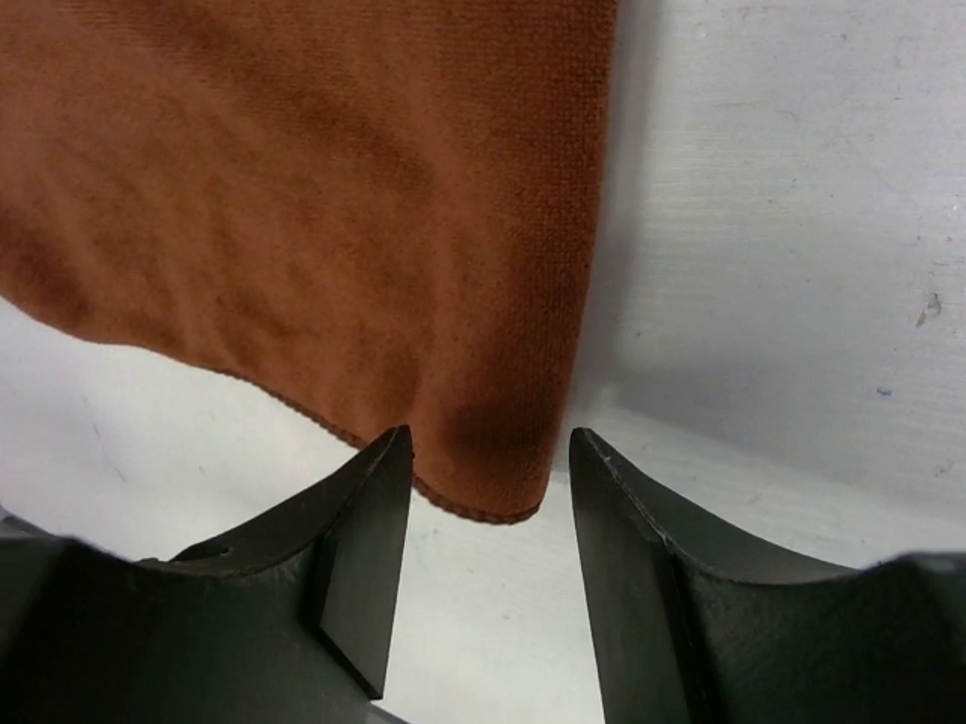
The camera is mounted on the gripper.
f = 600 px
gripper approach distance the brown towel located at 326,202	0.056 m
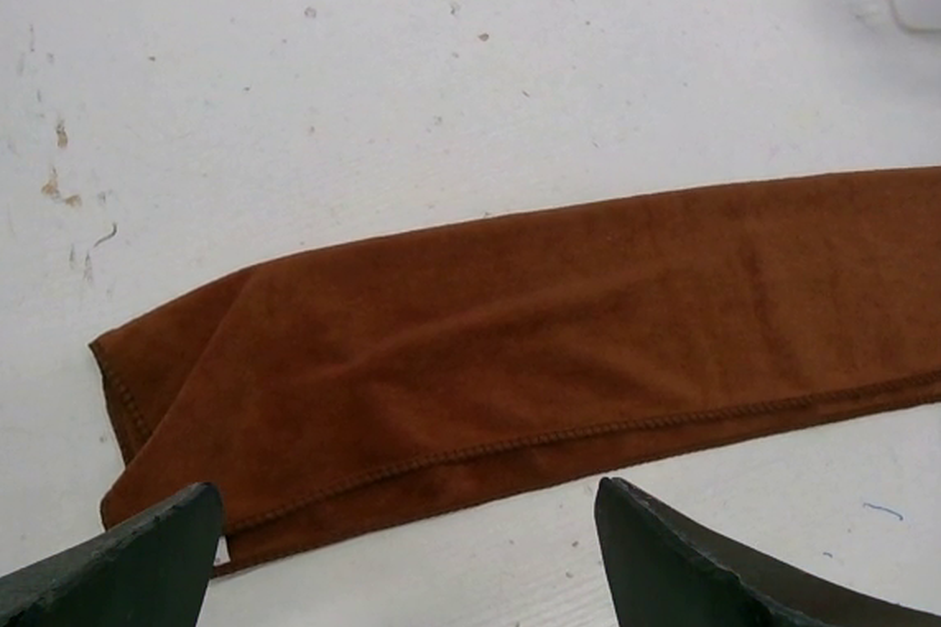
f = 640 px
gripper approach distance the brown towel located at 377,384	0.137 m
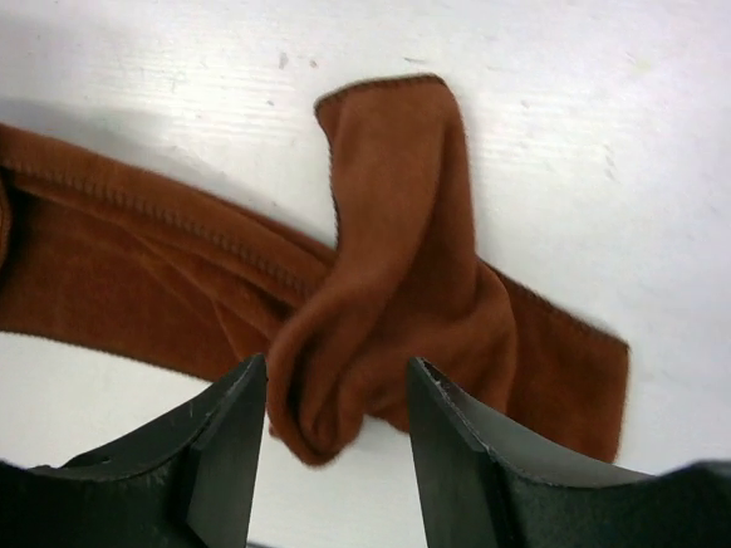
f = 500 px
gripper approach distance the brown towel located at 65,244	0.123 m
